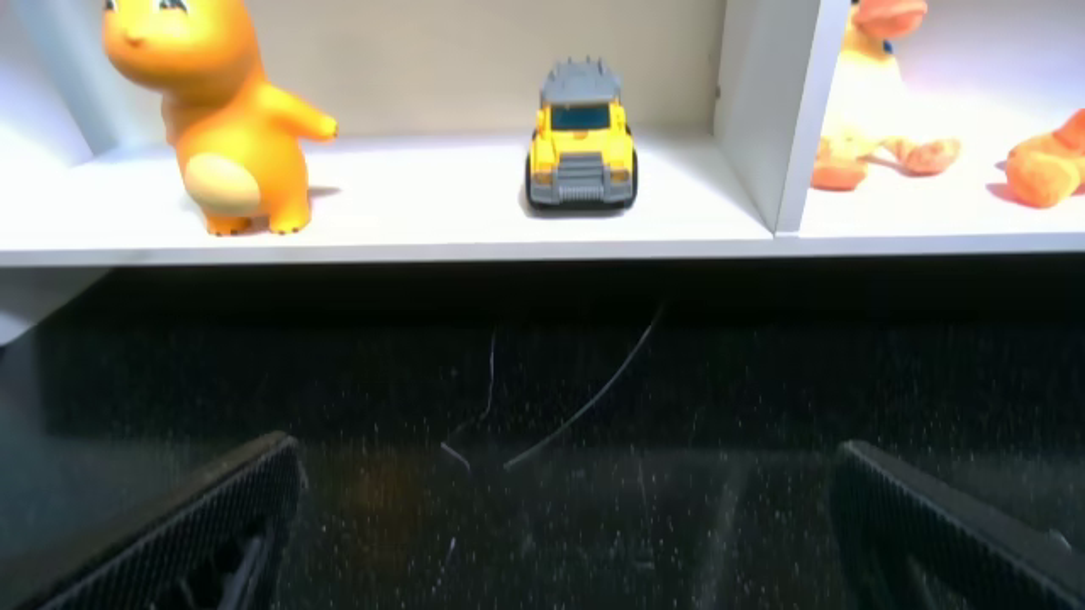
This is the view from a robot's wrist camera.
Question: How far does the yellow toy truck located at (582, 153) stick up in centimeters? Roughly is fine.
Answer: 7cm

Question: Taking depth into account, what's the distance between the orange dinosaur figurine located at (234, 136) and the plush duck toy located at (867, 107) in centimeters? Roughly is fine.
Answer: 38cm

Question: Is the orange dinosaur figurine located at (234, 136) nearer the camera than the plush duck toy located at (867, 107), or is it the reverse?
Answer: The orange dinosaur figurine

